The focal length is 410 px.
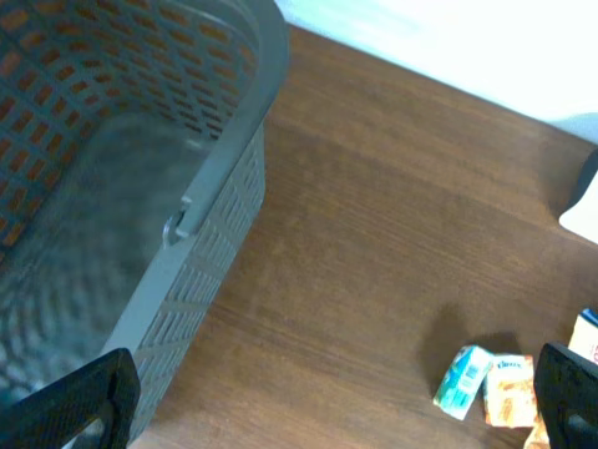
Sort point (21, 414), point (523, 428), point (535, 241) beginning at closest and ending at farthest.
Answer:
point (21, 414)
point (523, 428)
point (535, 241)

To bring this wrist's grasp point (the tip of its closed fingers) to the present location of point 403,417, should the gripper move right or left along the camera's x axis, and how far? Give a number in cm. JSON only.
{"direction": "right", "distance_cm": 11.2}

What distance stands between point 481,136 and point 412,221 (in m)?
0.161

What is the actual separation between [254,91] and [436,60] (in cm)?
39.9

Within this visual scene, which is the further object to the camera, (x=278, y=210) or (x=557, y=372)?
(x=278, y=210)

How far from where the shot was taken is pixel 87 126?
522mm

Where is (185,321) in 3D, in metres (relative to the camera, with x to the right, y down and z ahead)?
(-0.103, 0.088, 0.381)

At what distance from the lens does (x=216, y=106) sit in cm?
44.1

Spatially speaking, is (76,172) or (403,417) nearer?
(403,417)

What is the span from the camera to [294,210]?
1.742ft

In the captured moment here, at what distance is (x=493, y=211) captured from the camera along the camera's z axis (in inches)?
20.24

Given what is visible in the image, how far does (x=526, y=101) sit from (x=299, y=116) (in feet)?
1.037

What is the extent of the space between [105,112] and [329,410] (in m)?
0.453

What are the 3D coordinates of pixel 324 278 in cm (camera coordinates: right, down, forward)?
(3.3, 6.8, 50.5)

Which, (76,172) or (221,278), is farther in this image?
(76,172)

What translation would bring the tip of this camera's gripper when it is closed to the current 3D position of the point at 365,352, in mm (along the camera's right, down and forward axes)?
(71, 119, 384)

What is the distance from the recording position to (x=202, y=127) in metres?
0.504

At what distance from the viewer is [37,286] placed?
50.0 centimetres

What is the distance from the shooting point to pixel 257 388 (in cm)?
47.7

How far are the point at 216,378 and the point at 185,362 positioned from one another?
42 millimetres

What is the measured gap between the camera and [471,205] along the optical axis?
0.518 metres

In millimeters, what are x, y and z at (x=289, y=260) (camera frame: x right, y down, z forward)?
(-10, 45, 514)

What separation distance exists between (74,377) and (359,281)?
43.7 centimetres

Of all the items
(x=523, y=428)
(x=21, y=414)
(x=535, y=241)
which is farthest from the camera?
(x=535, y=241)

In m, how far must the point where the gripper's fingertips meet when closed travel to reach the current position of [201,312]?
0.371

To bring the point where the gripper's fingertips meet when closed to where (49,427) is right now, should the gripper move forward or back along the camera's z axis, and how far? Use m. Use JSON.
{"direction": "back", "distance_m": 0.020}

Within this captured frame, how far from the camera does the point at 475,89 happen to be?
55.7 cm
